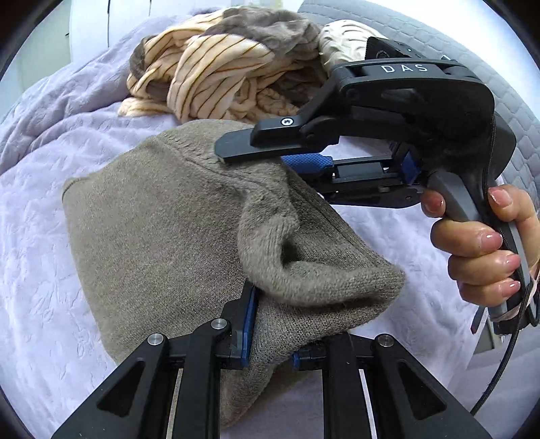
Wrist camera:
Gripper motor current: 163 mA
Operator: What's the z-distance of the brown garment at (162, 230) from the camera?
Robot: approximately 128 millimeters
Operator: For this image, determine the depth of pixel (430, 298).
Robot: approximately 213 millimeters
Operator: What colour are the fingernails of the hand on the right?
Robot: The fingernails are a dark pinkish red.
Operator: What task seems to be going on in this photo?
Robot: Handling or folding clothes
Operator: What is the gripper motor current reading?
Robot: 163 mA
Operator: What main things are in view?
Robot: Two garments, a bed cover, a hand and a black gripper
